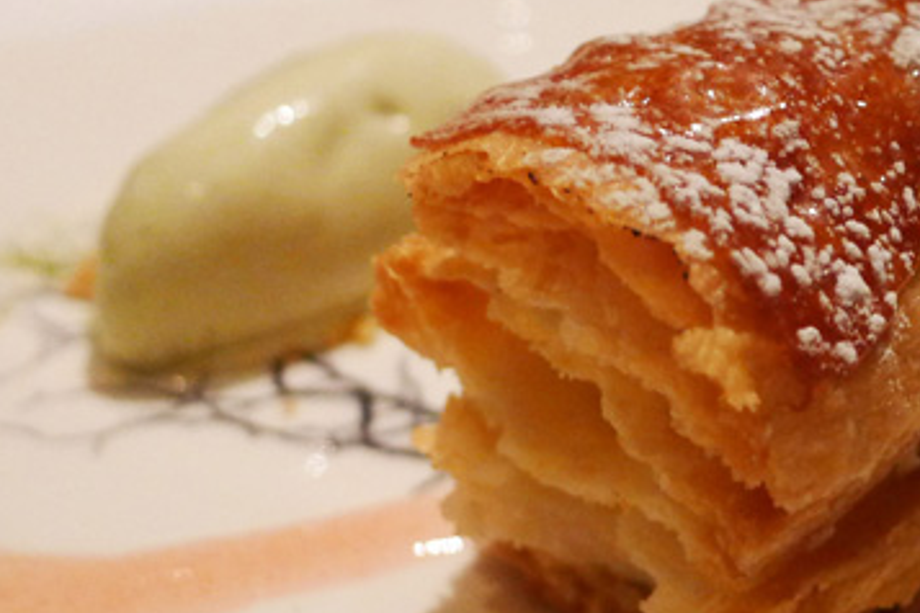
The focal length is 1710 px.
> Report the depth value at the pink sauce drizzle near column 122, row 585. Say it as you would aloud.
eighteen centimetres
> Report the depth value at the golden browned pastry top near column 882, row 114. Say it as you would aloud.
fifteen centimetres
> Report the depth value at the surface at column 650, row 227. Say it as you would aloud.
fourteen centimetres
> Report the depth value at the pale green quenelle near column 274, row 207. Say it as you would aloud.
twenty-two centimetres
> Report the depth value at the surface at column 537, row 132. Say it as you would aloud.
fifteen centimetres
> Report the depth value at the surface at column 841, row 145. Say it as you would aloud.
fifteen centimetres
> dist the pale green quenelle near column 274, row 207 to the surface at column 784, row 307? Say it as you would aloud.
ten centimetres
